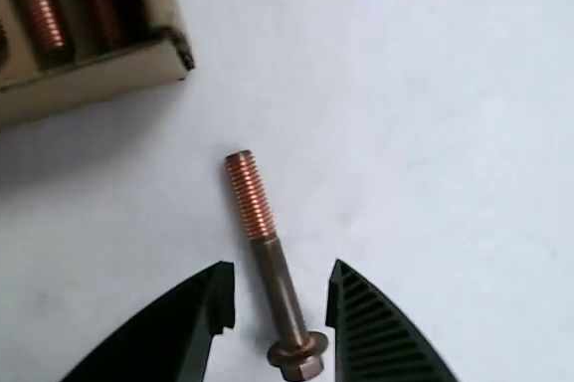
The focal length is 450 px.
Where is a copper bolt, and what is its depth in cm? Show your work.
Pixel: (271, 264)
Edge pixels: (255, 160), (305, 381)
Size in pixels = sqrt((305 - 255)**2 + (381 - 160)**2) = 227 px
Real size ~ 7.4 cm
Depth = focal length * real size / size in pixels = 450 * 7.4 / 227 = 14.7 cm
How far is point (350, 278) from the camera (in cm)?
12.8
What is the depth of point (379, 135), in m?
0.15
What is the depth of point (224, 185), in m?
0.15
